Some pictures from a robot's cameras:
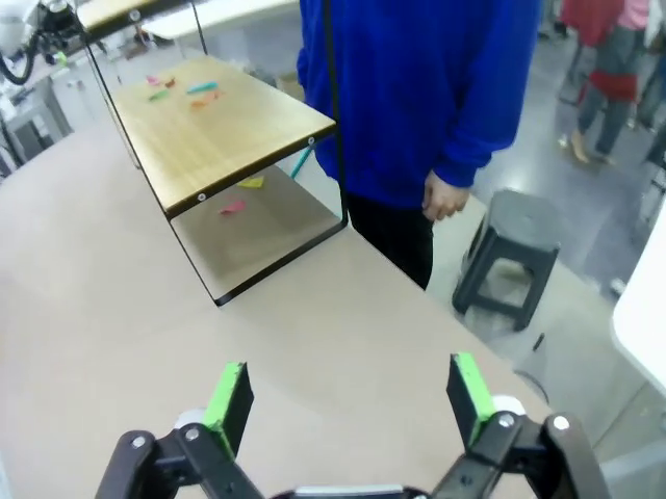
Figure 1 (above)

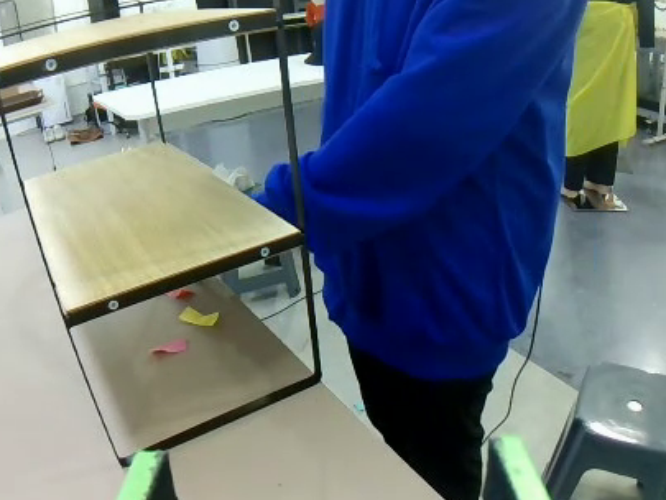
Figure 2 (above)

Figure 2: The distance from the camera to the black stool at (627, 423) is 1042 millimetres.
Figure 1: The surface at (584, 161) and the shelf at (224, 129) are 2172 millimetres apart.
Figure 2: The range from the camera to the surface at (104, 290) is 426 millimetres.
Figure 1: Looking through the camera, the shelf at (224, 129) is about 406 millimetres away.
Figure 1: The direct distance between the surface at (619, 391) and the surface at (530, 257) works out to 680 millimetres.
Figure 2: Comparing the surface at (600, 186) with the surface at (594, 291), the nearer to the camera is the surface at (594, 291).
